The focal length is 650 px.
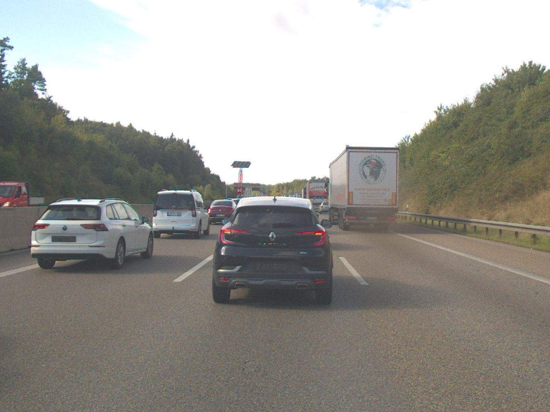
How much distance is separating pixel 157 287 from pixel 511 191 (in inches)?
1244

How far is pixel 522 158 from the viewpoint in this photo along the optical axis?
46600 mm

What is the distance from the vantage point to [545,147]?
154 ft

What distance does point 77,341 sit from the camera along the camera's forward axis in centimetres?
708

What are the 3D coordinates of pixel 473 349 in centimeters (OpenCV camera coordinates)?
(207, 143, 671)

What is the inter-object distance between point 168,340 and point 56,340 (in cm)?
117

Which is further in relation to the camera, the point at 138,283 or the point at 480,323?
the point at 138,283

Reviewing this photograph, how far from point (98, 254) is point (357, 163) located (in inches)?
767

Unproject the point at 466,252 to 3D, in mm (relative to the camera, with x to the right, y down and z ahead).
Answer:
(5843, 1358, 19608)

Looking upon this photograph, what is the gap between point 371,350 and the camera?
678cm

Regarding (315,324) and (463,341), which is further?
(315,324)

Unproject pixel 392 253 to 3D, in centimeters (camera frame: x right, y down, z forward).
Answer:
(351, 135, 1924)

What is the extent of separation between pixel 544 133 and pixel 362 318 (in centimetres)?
4560

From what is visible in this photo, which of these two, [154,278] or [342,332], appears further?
[154,278]

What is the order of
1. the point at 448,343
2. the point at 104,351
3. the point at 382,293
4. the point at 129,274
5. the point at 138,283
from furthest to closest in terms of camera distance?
the point at 129,274, the point at 138,283, the point at 382,293, the point at 448,343, the point at 104,351

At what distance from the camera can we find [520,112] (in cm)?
5596

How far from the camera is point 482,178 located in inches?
1899

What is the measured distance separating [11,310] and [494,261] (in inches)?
469

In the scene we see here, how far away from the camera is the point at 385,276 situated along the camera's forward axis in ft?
43.8

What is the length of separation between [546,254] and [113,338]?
15.5m

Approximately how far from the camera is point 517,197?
121 ft

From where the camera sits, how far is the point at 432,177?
224 feet

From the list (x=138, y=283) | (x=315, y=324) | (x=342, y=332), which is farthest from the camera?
(x=138, y=283)
